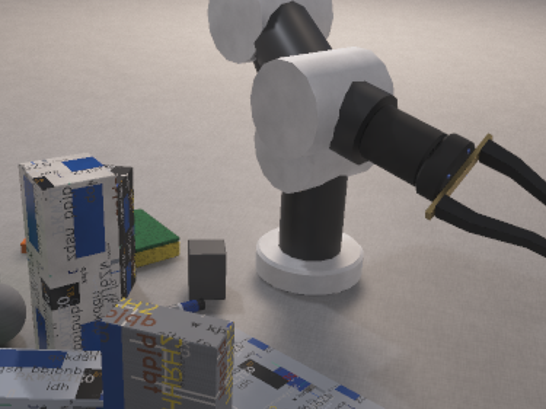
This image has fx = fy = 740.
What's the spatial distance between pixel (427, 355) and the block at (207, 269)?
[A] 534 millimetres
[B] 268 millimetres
[B]
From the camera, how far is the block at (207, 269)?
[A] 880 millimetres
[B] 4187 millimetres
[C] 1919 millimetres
[A]
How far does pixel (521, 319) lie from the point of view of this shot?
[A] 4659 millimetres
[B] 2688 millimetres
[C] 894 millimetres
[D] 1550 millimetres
[C]
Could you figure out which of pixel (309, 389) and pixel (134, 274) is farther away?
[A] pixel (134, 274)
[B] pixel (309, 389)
[A]
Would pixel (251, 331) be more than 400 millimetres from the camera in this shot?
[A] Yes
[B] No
[A]
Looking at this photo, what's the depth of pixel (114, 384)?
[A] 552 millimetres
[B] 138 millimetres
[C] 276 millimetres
[A]
